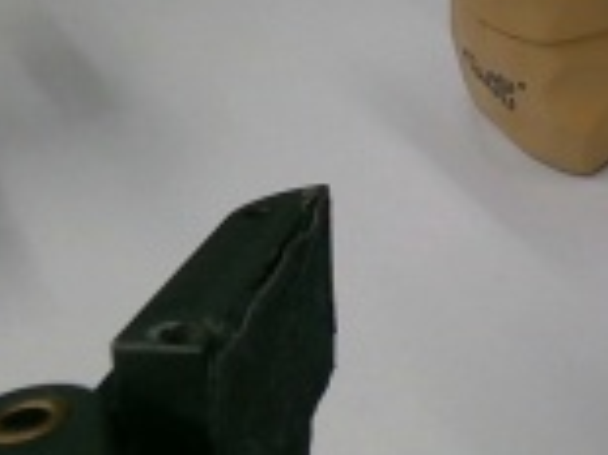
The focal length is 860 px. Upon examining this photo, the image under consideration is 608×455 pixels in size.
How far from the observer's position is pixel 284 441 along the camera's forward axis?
87mm

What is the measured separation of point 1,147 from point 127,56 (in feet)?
0.223

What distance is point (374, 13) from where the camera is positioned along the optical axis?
0.385 metres

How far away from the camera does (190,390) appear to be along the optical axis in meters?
0.071

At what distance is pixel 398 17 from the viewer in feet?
1.237

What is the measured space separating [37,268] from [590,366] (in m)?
0.212

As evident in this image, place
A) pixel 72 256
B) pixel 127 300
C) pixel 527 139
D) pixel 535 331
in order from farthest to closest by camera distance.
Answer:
pixel 72 256 > pixel 127 300 > pixel 527 139 > pixel 535 331

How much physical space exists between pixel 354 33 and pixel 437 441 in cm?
20.5

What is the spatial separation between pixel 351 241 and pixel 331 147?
0.170ft

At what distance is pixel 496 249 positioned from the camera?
27.2cm

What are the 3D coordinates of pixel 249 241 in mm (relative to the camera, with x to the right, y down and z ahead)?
(-5, 1, 89)

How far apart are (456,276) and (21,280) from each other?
16.8 cm

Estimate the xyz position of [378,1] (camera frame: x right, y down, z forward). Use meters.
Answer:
(0.034, -0.104, 0.390)

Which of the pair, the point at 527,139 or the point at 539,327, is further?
the point at 527,139

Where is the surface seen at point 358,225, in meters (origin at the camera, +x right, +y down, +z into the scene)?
(0.020, -0.001, 0.301)

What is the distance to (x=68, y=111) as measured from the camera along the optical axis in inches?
16.28

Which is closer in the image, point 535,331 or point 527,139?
point 535,331

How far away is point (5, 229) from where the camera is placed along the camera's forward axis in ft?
1.220

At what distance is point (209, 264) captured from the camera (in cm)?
8.5

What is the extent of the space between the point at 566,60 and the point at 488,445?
113 millimetres

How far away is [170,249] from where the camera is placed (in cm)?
32.9

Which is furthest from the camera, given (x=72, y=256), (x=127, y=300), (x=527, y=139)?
(x=72, y=256)
